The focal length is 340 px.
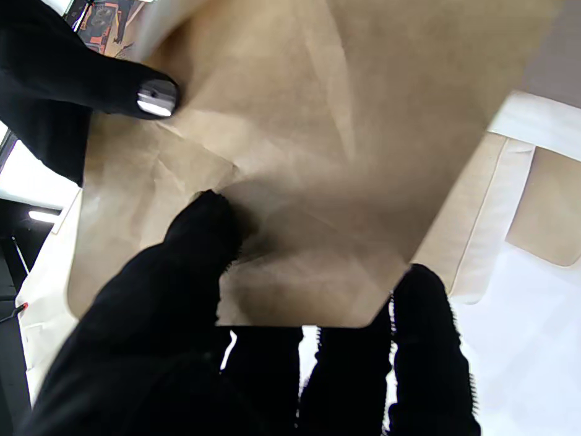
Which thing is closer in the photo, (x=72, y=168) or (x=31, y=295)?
(x=72, y=168)

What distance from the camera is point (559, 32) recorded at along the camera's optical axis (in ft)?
1.135

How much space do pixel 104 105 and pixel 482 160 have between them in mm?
457

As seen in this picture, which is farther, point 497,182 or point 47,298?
point 47,298

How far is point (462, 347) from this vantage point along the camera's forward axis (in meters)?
0.395

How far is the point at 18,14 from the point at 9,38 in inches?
1.11

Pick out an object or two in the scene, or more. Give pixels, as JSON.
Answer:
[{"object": "envelope", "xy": [305, 150]}]

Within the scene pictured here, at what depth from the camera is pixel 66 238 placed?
0.948 m

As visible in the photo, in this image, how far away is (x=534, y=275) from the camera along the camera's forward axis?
390 millimetres

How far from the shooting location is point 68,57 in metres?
0.123

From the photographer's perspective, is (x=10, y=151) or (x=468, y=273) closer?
(x=468, y=273)

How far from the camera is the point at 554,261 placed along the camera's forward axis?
38.8 cm

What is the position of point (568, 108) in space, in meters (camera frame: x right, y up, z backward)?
(0.328, 0.130, -0.434)

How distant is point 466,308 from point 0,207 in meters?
3.266

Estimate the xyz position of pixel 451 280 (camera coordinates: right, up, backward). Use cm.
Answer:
(19.2, -7.5, -42.4)

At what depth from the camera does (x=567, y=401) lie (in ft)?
1.131

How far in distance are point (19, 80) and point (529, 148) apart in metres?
0.504

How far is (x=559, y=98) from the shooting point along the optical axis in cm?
43.1
